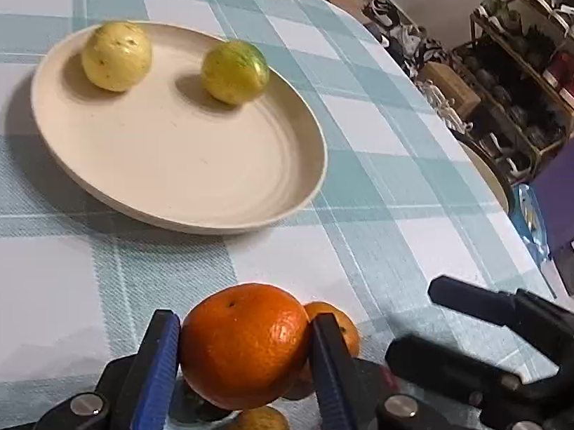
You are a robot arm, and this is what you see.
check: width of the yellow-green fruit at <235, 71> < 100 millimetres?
yes
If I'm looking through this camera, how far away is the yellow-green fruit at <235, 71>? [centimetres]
approx. 32.4 centimetres
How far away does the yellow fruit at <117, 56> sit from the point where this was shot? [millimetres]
approx. 277 millimetres
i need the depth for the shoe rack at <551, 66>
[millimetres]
approx. 1424 millimetres
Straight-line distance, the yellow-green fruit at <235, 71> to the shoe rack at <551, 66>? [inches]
approx. 70.4 inches
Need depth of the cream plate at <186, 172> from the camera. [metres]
approx. 0.294 metres
